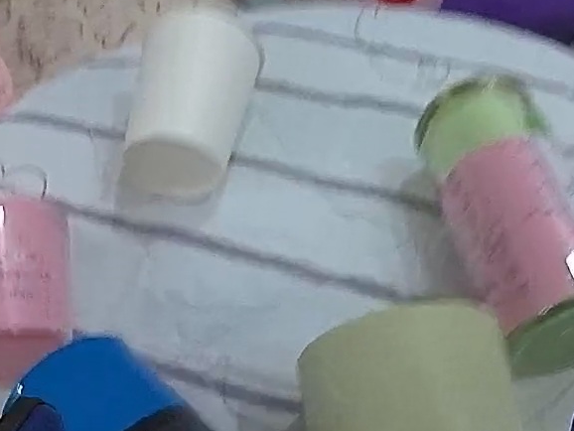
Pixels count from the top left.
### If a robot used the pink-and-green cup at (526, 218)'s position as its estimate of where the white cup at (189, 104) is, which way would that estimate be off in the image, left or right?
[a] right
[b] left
[a]

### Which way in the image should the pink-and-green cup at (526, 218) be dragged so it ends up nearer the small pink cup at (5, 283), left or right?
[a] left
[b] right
[a]

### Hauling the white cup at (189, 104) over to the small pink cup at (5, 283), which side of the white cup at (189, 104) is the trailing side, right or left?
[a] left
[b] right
[b]

